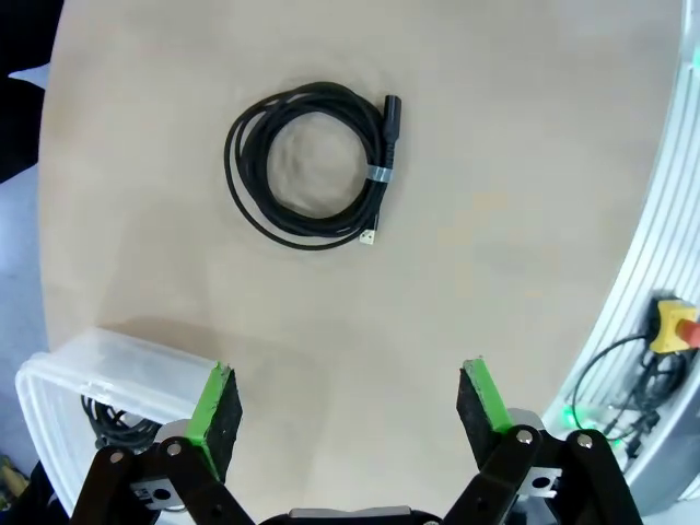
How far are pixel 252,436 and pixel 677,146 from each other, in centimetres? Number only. 70.6
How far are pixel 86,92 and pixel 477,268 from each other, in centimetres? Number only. 39.5
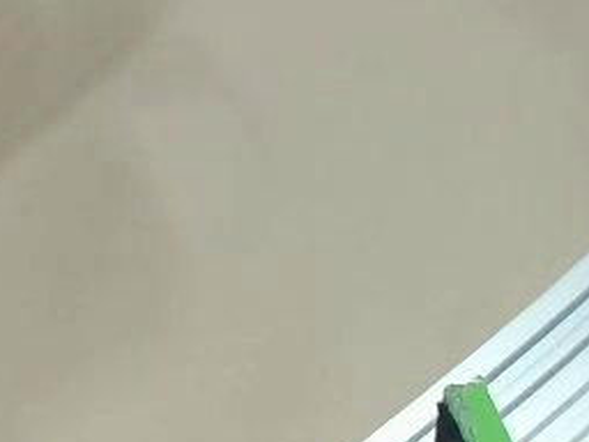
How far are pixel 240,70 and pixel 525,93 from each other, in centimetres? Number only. 16.0
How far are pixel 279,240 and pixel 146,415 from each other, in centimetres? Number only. 12.0
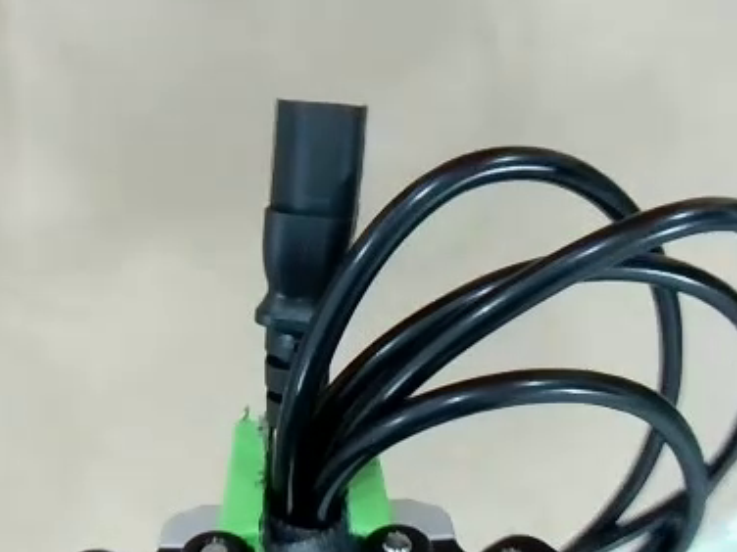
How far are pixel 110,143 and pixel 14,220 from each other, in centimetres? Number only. 6.1
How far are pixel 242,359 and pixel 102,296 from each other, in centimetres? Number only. 7.6
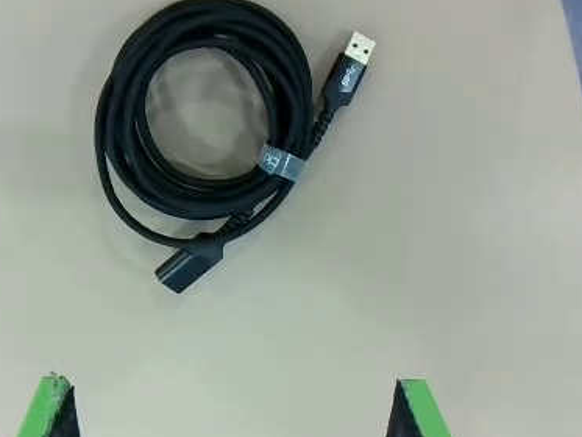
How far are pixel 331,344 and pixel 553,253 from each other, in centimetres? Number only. 13.2
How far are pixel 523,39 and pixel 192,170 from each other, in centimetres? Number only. 18.0
